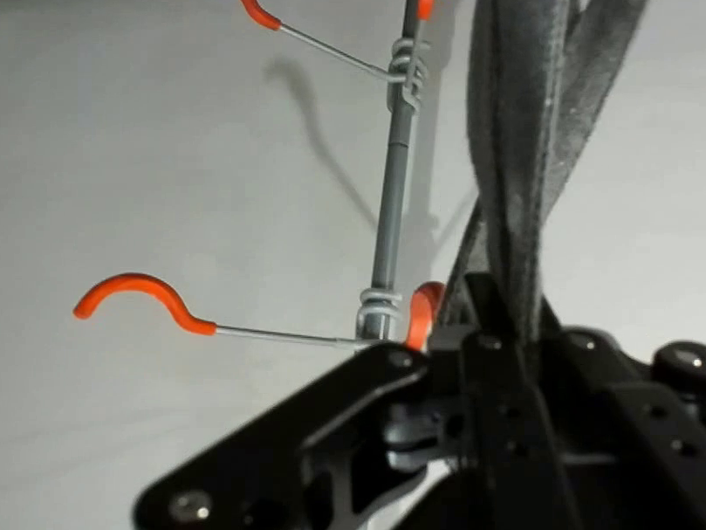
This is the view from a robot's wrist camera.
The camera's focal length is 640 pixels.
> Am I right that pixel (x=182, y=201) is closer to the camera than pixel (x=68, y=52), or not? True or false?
True.
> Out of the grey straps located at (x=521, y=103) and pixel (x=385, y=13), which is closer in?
The grey straps located at (x=521, y=103).
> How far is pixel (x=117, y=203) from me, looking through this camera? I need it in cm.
118 cm.
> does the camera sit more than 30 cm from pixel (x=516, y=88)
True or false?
False.
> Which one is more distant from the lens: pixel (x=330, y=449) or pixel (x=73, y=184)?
Pixel (x=73, y=184).
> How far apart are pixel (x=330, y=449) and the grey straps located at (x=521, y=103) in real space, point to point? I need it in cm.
8 cm.
